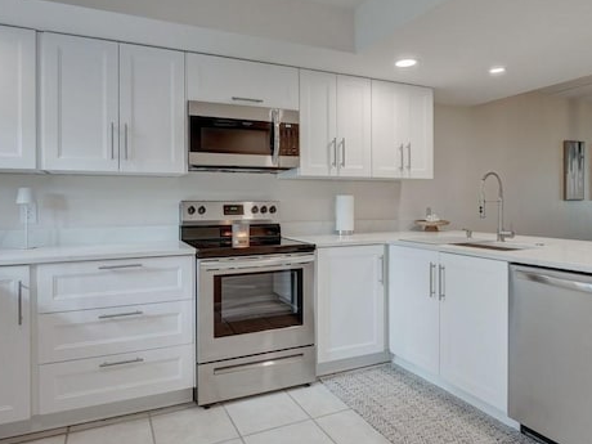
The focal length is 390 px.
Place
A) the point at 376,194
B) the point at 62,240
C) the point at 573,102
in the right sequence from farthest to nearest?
1. the point at 573,102
2. the point at 376,194
3. the point at 62,240

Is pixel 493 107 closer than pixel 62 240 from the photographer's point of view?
No

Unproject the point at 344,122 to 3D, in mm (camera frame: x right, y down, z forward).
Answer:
(374, -775, 2979)

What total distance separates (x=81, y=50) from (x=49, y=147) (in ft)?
1.95

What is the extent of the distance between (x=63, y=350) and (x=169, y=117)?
146 cm

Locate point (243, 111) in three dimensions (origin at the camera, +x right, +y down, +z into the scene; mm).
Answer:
(-358, -759, 2600)

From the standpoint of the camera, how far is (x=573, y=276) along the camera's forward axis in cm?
176

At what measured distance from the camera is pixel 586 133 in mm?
5028

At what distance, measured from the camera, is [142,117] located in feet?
7.75

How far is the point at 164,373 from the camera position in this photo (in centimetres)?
228

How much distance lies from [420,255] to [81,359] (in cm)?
212

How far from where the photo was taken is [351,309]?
2.78m

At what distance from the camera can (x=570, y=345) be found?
1.78m

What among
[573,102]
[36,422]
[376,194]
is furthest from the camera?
[573,102]

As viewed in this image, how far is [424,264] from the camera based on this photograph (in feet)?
8.48

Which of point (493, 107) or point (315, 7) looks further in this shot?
point (493, 107)

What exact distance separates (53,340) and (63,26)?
169cm

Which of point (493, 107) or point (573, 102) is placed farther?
point (573, 102)

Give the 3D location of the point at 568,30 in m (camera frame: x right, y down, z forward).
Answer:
(1.50, -1.06, 2.11)

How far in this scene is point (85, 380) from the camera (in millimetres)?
2113

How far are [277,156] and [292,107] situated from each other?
0.39 meters

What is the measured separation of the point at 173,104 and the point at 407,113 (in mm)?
1916

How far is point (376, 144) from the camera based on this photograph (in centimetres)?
313
